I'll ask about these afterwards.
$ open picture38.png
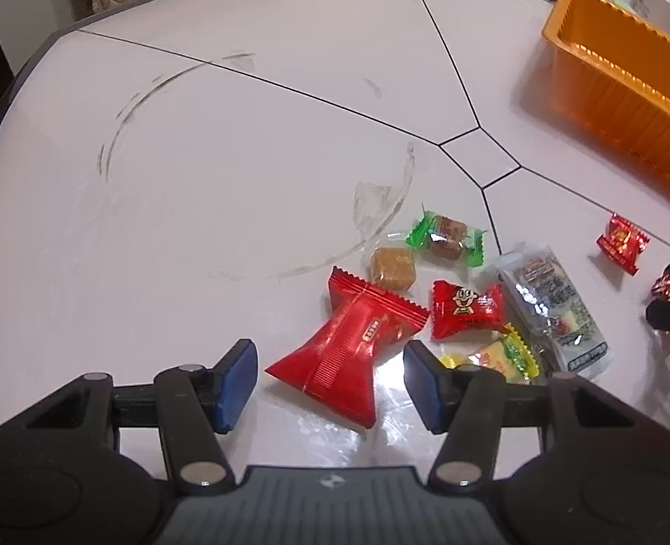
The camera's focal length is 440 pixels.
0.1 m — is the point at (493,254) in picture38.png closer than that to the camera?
no

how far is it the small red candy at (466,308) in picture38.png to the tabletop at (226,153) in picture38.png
about 0.180 m

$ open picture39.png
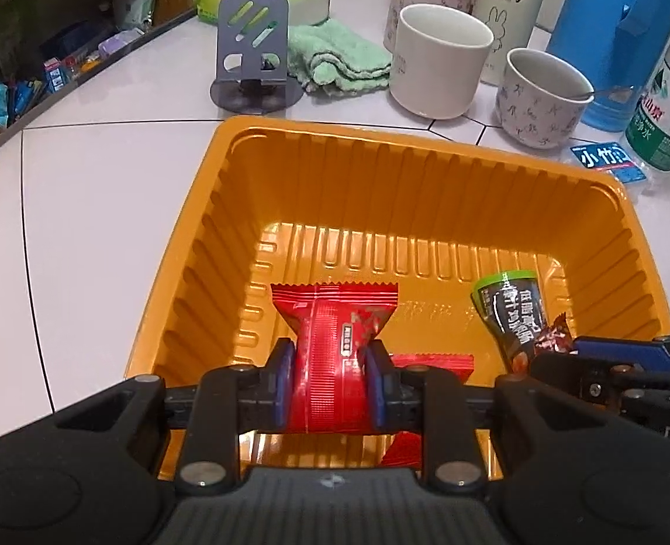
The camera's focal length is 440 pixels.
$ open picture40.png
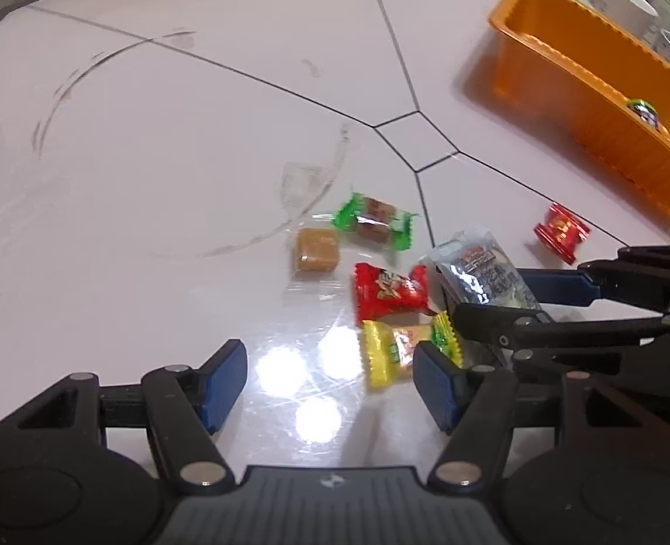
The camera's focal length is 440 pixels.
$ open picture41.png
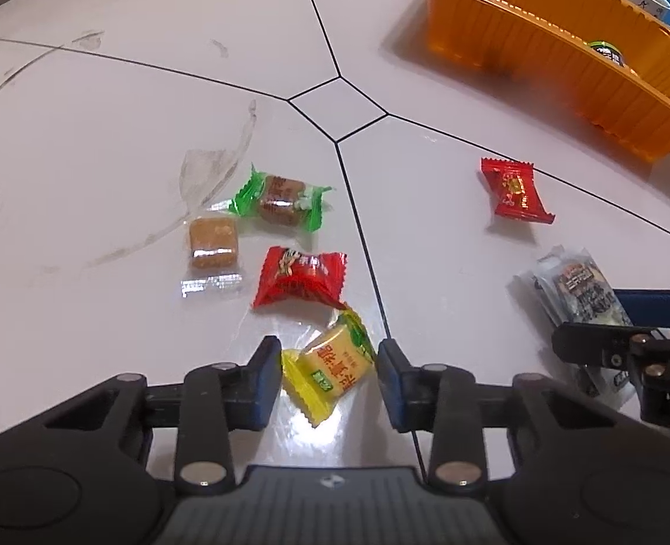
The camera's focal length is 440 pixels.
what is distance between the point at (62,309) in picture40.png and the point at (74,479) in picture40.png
about 0.174 m

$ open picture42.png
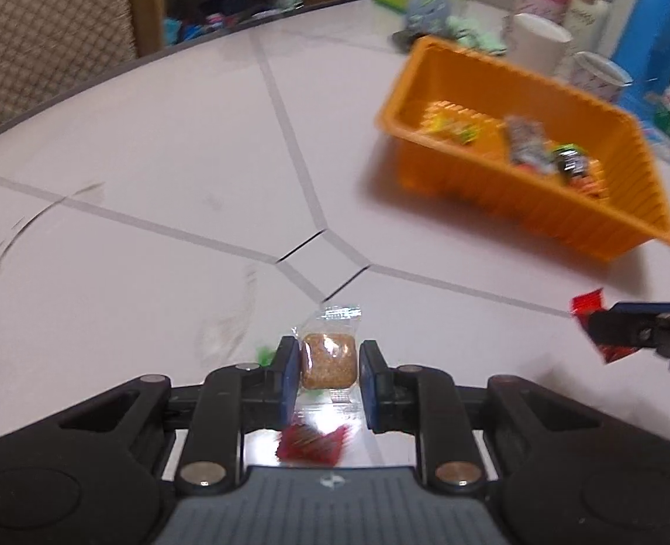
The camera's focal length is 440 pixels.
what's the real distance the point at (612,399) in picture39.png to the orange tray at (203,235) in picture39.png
about 0.194 m

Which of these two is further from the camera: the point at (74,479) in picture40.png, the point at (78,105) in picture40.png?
the point at (78,105) in picture40.png

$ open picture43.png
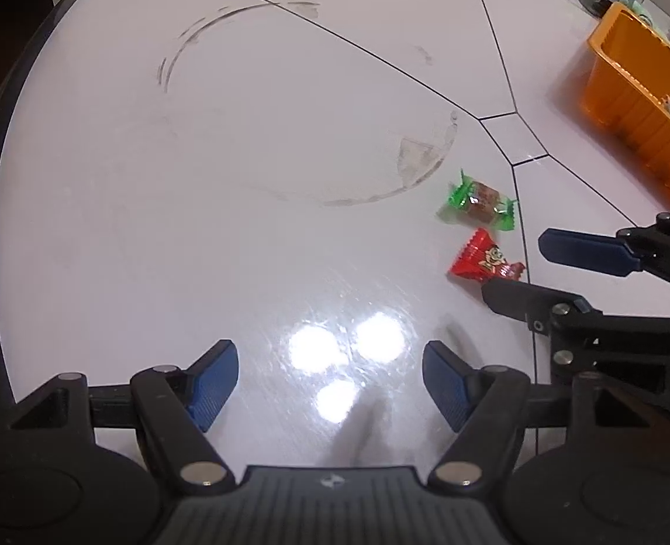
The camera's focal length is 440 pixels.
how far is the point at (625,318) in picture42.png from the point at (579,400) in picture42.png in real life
about 0.110 m

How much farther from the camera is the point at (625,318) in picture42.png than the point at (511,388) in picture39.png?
0.093 m

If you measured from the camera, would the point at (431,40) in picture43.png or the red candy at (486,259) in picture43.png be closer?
the red candy at (486,259) in picture43.png

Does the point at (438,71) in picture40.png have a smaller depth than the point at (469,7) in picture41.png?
no

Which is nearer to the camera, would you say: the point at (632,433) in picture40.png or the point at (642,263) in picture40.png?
the point at (632,433) in picture40.png

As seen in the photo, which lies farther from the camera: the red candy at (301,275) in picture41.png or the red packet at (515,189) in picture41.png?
the red packet

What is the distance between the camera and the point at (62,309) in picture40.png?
about 0.195 m

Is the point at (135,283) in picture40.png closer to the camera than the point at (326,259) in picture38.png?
yes

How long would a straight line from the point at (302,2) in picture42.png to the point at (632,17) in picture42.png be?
about 1.027 m

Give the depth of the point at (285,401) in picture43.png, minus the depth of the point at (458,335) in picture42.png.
-0.089 m

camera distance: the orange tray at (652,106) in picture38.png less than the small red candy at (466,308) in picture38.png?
no

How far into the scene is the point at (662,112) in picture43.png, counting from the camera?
about 0.264 m

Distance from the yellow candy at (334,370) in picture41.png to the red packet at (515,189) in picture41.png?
about 0.137 m

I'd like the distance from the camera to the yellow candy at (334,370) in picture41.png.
about 0.171 m

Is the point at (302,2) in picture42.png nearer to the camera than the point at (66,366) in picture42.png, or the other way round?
the point at (66,366) in picture42.png

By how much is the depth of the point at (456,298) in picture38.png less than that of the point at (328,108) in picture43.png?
0.063 m

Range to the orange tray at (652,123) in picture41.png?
about 0.251 m

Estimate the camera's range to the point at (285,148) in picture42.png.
about 0.384 m

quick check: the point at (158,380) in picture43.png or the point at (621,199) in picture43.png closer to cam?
the point at (158,380) in picture43.png

